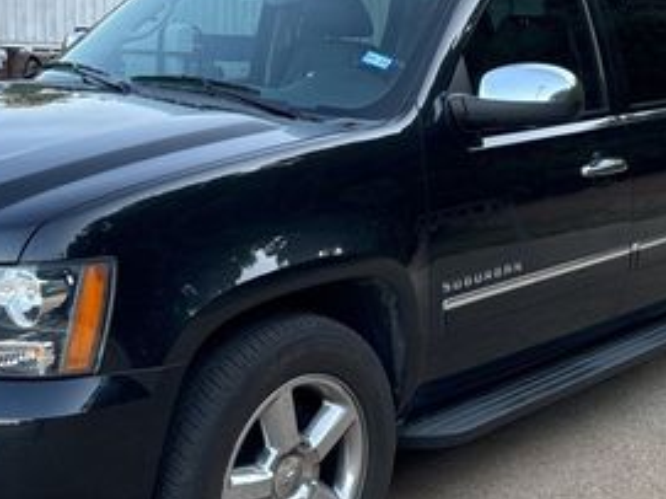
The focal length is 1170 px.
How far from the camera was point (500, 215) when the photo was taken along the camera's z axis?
3.63 m

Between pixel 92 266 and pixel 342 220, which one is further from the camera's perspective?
pixel 342 220

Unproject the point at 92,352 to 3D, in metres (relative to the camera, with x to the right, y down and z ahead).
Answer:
(-0.52, 0.22, 2.58)

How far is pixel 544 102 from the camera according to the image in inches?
138

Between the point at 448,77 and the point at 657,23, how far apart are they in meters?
1.44

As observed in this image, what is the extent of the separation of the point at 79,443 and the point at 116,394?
0.42 feet

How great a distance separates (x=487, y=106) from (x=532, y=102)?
0.13 metres

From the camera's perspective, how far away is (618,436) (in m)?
4.56

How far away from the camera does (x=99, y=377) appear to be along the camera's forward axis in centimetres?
258

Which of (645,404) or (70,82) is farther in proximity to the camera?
(645,404)

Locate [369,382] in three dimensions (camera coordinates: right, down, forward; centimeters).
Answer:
(10, 36, 320)

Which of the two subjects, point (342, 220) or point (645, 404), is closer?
point (342, 220)

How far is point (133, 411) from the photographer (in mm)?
2622

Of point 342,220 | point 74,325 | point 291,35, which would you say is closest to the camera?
point 74,325

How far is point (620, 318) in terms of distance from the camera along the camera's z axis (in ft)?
14.5

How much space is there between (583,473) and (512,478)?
270 mm

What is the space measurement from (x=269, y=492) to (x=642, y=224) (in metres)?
1.99

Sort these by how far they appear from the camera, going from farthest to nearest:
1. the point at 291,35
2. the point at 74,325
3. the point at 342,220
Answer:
the point at 291,35 → the point at 342,220 → the point at 74,325

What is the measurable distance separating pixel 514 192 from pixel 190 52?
1203mm

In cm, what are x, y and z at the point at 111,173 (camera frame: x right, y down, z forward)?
(-52, -18, 276)

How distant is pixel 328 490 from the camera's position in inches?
126

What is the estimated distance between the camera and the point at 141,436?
2.65 metres

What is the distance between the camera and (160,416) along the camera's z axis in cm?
269
